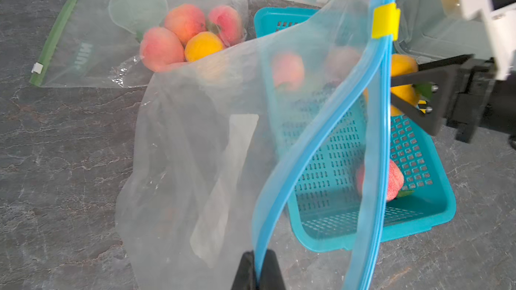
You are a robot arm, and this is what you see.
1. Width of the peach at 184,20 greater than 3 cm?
Yes.
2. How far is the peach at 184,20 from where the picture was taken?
It's 41.9 cm away.
